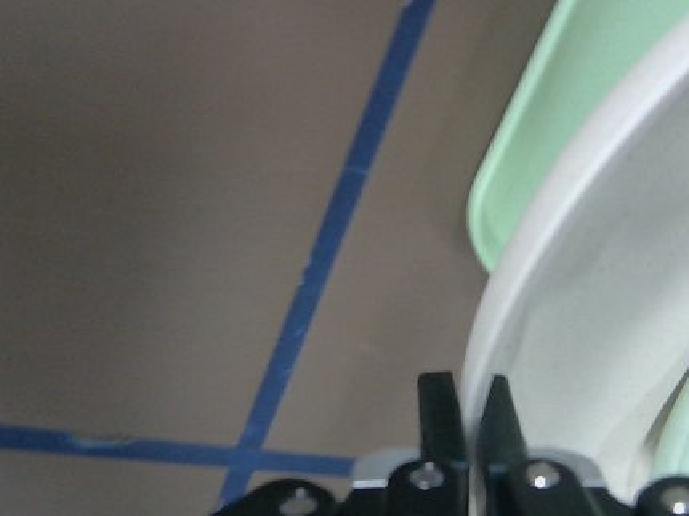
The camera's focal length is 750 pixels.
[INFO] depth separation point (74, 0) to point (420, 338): 8 cm
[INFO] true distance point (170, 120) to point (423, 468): 15 cm
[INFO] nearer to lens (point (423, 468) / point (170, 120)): point (423, 468)
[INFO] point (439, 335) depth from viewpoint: 29 cm
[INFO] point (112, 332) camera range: 26 cm
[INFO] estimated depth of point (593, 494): 11 cm
